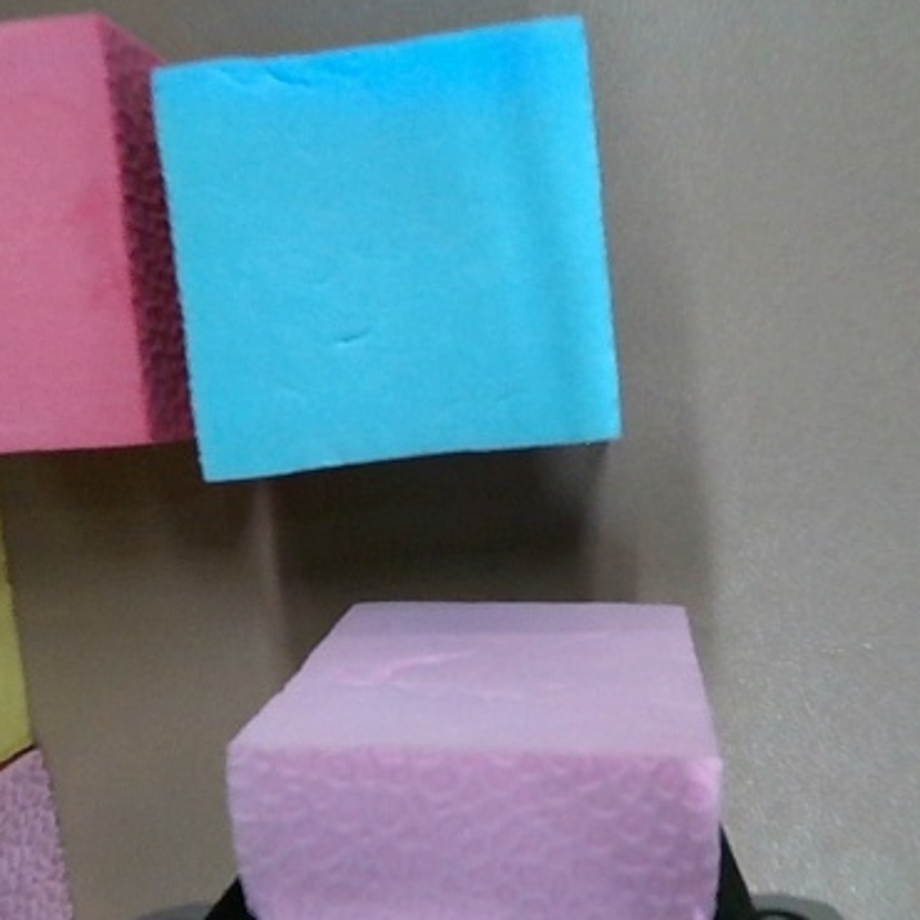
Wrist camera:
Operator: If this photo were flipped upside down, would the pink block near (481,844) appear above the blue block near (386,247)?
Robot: Yes.
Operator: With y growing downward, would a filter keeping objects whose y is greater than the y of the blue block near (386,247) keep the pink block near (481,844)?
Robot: Yes.
